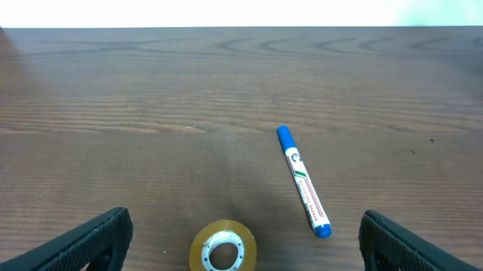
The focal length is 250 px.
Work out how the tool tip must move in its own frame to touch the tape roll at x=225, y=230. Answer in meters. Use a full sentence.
In the gripper frame, the offset from the fingertips to the tape roll at x=225, y=230 is 0.015 meters left, 0.098 meters down and 0.086 meters forward.
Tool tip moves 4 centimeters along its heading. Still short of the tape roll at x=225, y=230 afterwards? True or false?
true
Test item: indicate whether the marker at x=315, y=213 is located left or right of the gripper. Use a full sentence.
In this image, the marker at x=315, y=213 sits on the gripper's right.
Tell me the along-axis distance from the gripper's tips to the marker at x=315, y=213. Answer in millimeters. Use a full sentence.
In the gripper's forward direction, the gap from the tips to the marker at x=315, y=213 measures 104 millimeters.
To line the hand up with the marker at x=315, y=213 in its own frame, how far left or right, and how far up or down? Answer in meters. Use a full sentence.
To center the marker at x=315, y=213 on the tool axis, the gripper moves 0.069 meters right and 0.094 meters down.
